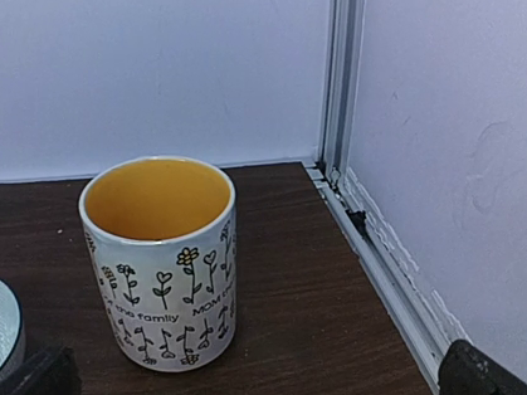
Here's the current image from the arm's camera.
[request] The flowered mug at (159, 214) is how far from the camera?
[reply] 0.28 m
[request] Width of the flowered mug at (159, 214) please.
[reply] 0.08 m
